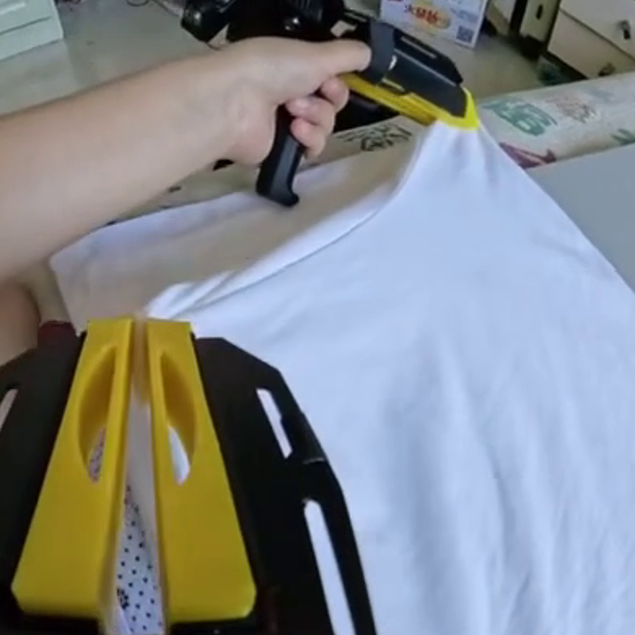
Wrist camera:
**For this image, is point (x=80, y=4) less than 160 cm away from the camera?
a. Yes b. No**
b. No

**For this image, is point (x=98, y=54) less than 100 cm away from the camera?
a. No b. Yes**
a. No

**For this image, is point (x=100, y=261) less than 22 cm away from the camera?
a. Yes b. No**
b. No

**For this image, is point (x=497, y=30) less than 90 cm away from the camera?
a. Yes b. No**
b. No

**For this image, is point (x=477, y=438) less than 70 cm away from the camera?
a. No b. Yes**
b. Yes

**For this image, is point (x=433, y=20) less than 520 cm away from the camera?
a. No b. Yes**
b. Yes

